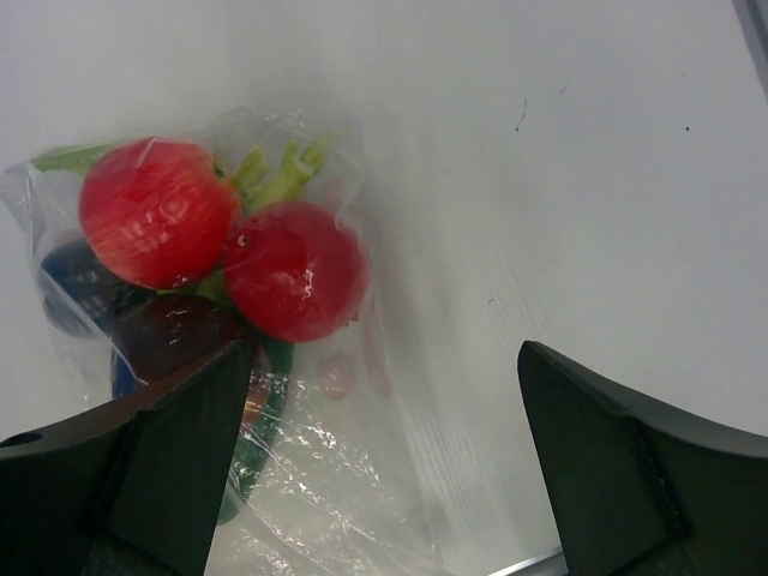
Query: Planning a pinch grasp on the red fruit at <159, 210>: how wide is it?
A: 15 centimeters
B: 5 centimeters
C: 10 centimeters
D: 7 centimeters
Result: D
